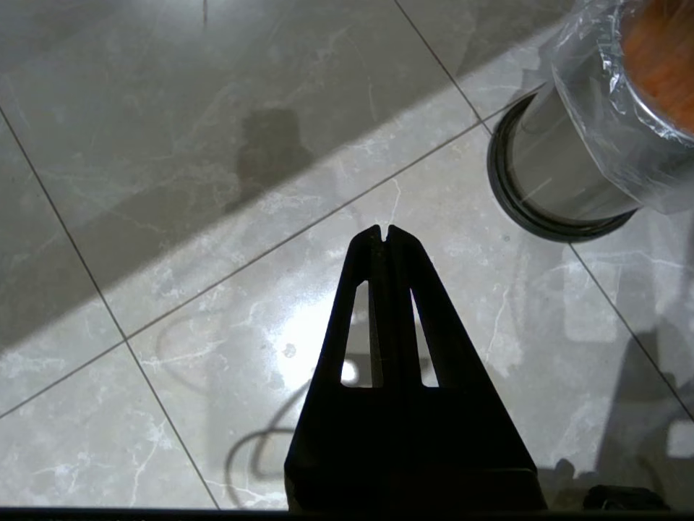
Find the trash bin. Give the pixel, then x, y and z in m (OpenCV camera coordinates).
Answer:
(575, 174), at (0.261, -0.097, 0.538)

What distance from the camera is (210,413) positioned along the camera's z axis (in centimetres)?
63.7

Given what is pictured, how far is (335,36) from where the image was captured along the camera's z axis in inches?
29.05

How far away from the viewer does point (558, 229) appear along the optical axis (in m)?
0.67

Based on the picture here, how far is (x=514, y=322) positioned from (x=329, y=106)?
41.7 centimetres

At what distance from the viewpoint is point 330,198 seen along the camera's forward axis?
693 mm

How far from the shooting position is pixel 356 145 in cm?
70.7

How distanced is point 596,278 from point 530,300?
10.1 cm

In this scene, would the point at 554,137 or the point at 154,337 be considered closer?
the point at 554,137

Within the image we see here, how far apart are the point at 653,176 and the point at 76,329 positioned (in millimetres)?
712

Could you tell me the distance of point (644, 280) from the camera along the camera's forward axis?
2.194 ft

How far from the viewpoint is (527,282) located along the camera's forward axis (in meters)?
0.67

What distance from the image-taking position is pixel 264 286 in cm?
66.8

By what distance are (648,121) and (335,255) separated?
40.7cm

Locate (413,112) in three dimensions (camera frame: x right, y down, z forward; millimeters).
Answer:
(100, -223, 716)

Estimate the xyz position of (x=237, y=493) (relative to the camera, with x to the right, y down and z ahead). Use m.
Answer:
(-0.146, 0.310, 0.621)

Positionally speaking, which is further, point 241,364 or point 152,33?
point 152,33

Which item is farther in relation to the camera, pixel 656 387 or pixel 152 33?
pixel 152 33
